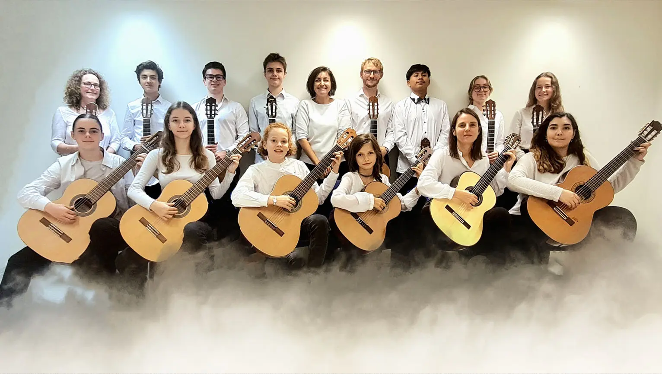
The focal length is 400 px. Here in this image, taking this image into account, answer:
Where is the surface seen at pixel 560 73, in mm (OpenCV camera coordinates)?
(1325, -656, 2314)

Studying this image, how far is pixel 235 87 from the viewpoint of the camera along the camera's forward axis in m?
2.34

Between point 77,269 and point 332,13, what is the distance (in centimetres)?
200

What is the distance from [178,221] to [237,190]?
345mm

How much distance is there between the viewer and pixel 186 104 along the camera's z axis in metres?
2.23

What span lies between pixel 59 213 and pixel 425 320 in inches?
79.3

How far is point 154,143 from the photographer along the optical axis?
7.29 ft

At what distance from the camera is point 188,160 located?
2.16 metres

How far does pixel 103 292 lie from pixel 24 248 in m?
0.47

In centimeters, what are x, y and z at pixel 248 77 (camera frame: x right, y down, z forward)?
(-48, -64, 233)

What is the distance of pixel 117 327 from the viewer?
6.99 feet

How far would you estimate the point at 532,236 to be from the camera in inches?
86.4

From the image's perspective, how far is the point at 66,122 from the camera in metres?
2.24

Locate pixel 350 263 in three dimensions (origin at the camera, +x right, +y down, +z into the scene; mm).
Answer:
(105, 419, 2189)

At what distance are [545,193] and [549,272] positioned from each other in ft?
1.51

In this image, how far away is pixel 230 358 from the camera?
212cm

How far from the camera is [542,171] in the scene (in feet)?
7.11

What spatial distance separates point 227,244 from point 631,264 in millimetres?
2237
